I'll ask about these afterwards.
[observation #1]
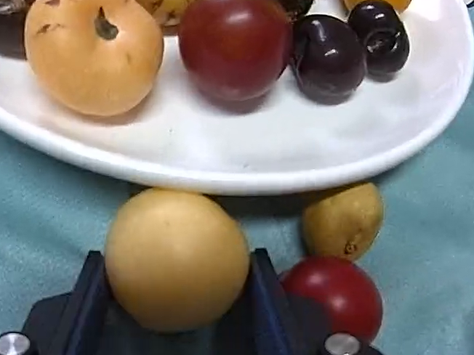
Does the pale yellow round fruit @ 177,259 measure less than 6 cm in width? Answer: Yes.
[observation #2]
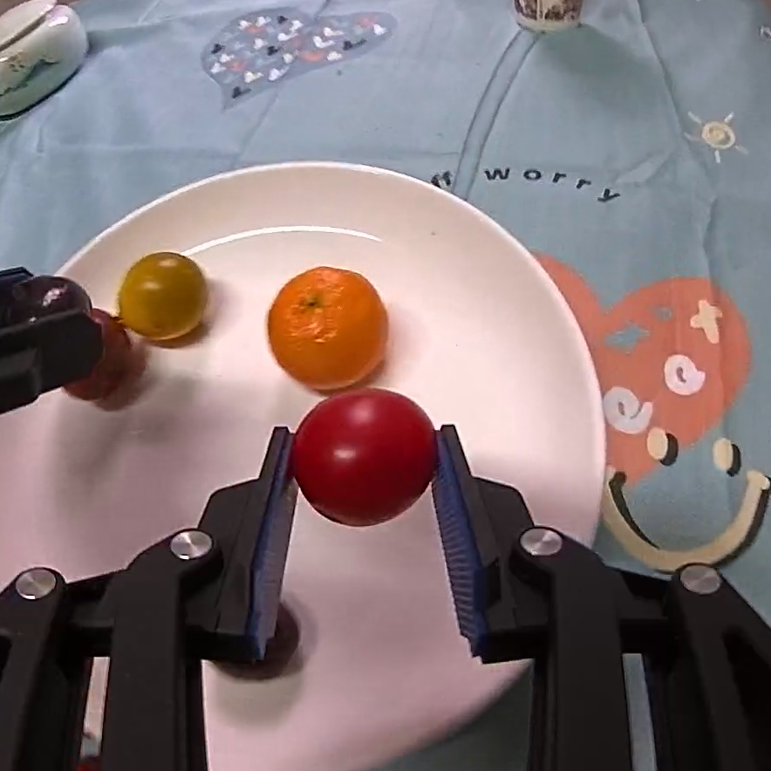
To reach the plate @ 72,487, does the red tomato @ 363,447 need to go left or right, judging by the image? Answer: Left.
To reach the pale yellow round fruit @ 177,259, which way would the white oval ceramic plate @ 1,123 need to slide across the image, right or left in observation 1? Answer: Right.
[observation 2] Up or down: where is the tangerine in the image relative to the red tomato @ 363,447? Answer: Up.
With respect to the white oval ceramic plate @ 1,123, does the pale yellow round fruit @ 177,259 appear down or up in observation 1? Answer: Down.
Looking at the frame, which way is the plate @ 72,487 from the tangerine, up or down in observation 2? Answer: Down.
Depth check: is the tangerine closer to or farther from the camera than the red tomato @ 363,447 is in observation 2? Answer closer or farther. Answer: Farther.
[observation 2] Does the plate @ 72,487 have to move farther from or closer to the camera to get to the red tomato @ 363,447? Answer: Closer.
